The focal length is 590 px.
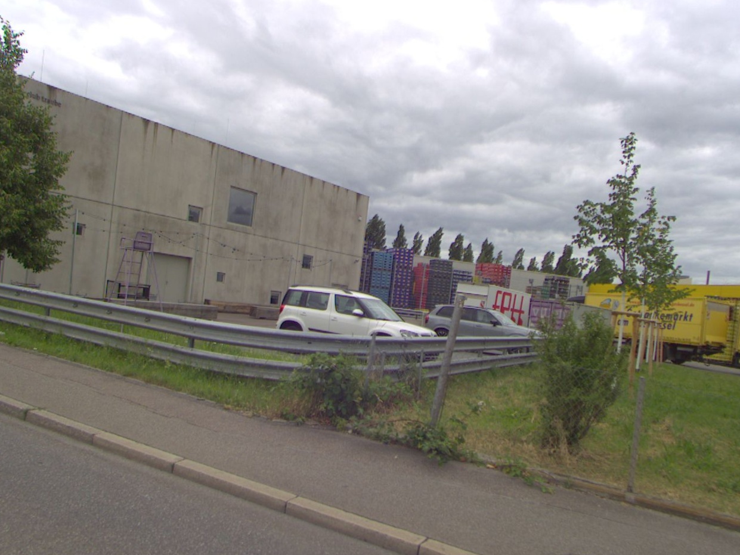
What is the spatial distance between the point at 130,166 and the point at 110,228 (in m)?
2.61

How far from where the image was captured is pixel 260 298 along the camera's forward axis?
98.4ft

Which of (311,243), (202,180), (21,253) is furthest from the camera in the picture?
(311,243)

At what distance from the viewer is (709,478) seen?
6642 millimetres

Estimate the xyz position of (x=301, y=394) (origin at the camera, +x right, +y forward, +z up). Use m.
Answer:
(-0.85, 7.16, -1.40)

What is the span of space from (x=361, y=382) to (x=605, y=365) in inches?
112

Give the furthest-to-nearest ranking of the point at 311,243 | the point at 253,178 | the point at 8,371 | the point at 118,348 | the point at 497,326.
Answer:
the point at 311,243 → the point at 253,178 → the point at 497,326 → the point at 118,348 → the point at 8,371

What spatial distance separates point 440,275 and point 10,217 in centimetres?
3833

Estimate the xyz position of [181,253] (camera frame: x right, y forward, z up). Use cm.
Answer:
(-845, 2607, 101)

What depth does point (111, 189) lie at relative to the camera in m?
23.3

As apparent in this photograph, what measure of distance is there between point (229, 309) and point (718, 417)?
68.2 ft

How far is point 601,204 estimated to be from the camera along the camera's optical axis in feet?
41.7

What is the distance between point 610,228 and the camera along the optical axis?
12141 mm

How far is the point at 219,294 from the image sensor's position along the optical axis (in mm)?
27860

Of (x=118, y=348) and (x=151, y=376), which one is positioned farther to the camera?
(x=118, y=348)

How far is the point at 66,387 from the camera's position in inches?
282

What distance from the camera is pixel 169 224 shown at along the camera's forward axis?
2549 cm

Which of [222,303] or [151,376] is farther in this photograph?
[222,303]

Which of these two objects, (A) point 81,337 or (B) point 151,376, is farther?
(A) point 81,337

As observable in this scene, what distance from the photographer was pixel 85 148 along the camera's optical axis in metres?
22.4

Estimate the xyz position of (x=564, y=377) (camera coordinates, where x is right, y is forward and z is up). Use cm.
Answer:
(224, 682, -111)

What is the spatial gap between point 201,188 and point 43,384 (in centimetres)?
2055

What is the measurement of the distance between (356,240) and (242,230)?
8.90 metres
